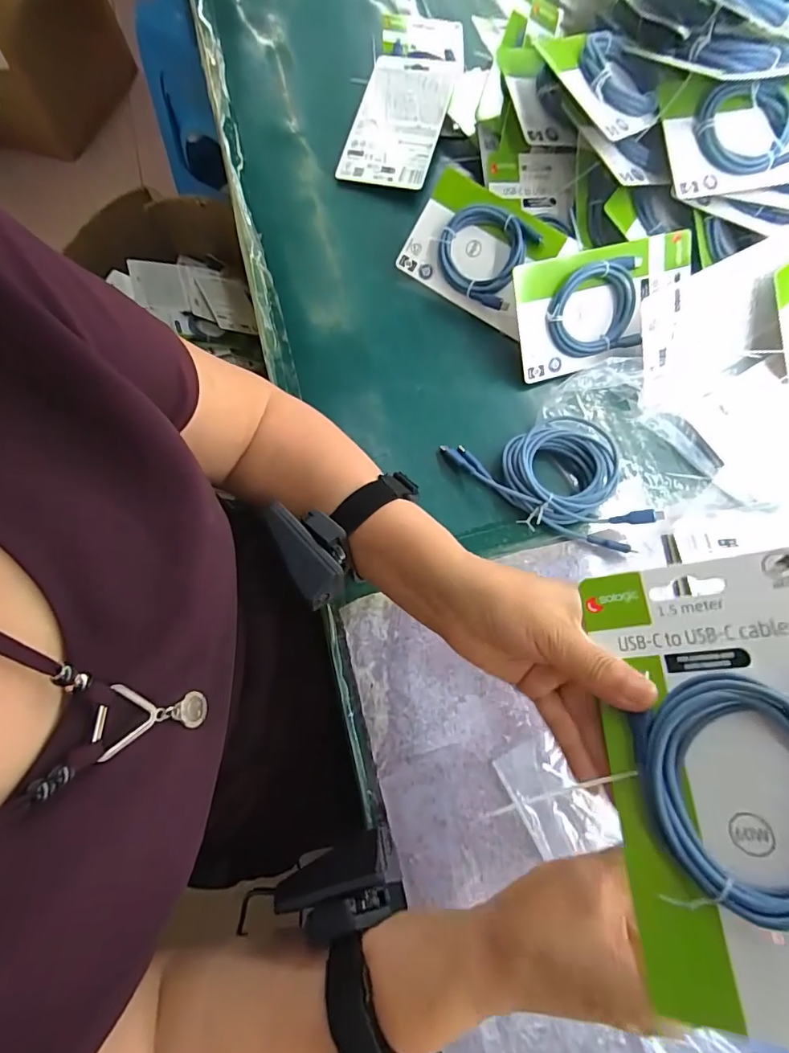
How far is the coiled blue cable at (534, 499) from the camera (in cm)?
40.7
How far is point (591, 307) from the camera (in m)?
0.42
